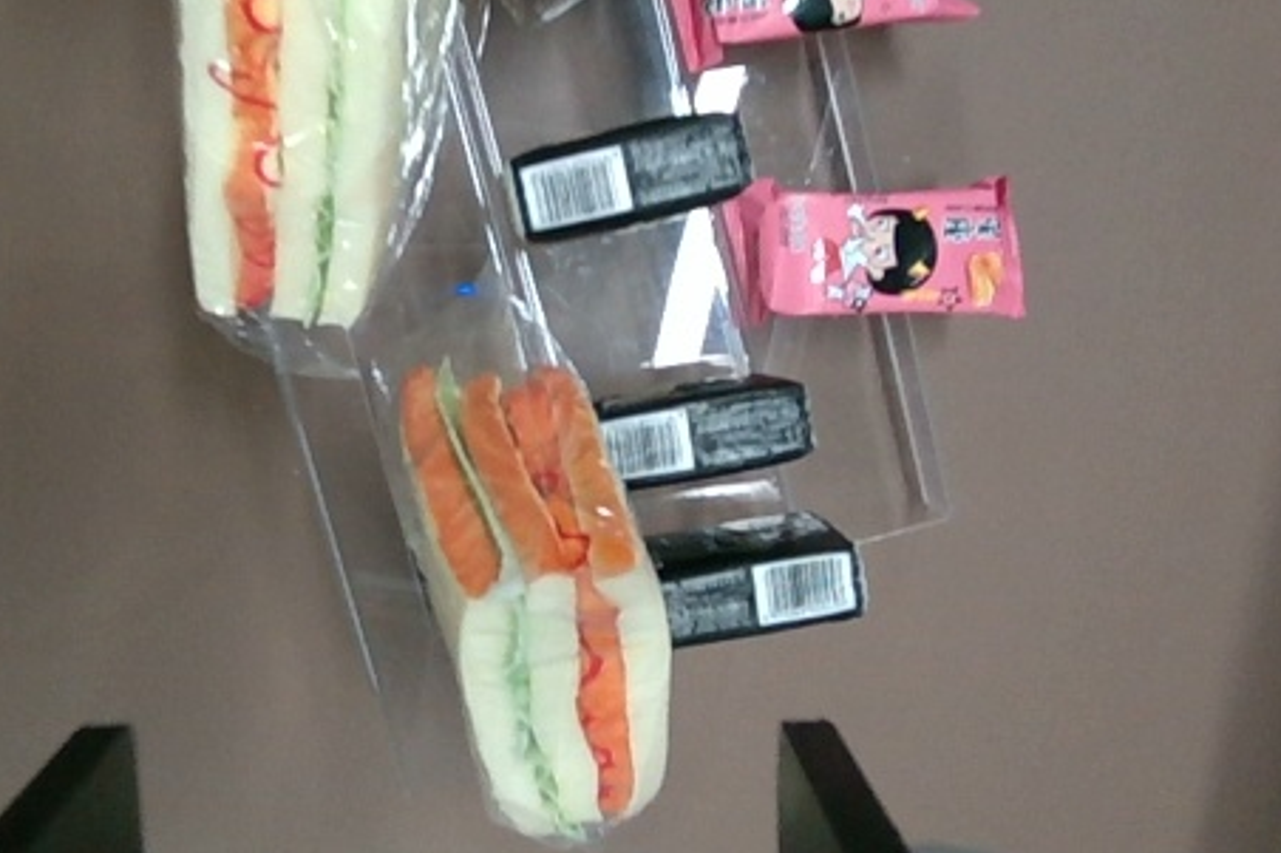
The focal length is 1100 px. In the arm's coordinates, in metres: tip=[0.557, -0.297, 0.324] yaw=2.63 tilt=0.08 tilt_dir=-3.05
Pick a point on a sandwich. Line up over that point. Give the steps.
Sandwich: at (525, 613)
Spot straight below the gripper: (470, 573)
Gap right in the image ~ 0.012 m
Gap up in the image ~ -0.008 m
Image right, in the arm's axes = (cos(yaw), sin(yaw)) = (cos(2.63), sin(2.63)) = (-0.872, 0.490)
Image up, in the arm's axes = (-sin(yaw), cos(yaw)) = (-0.490, -0.872)
Move = gap right * image right + gap up * image up = 0.012 * (-0.872, 0.490) + (-0.008) * (-0.490, -0.872) = (-0.007, 0.013) m
Goal = tip + move = (0.557, -0.297) + (-0.007, 0.013) = (0.550, -0.284) m
Distance to move = sqrt((-0.007)**2 + 0.013**2) = 0.015 m
Lined up before the move (within 0.02 m)? 0.015 < 0.02, so yes
